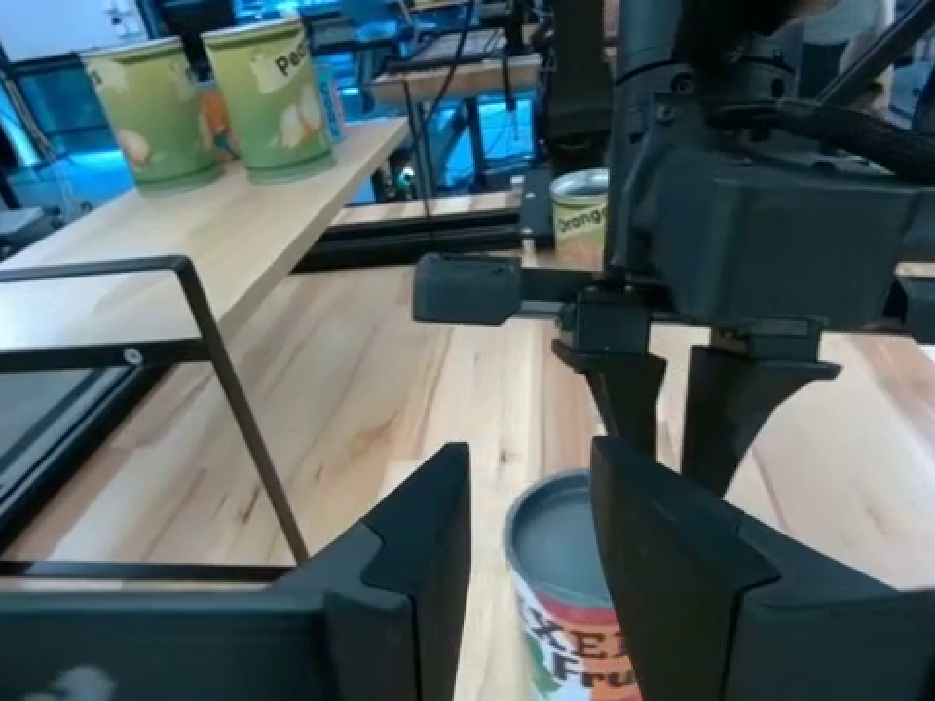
find the forward offset of the can located at (141, 74) from the fingertips along the gripper's pointing direction
Report lengths in centimetres. Just the number. -> 36.6
How far should the hand move laterally to line up with the can located at (141, 74) in centimetres? -> left: 23.4
